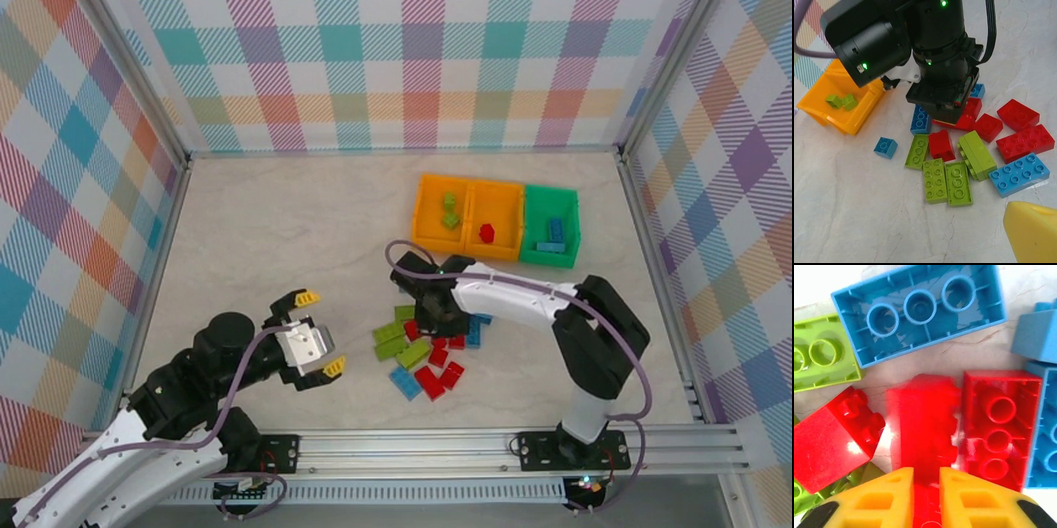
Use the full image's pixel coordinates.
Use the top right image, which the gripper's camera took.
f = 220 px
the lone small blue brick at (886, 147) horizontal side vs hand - Left
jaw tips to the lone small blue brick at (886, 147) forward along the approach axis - 27.5 centimetres
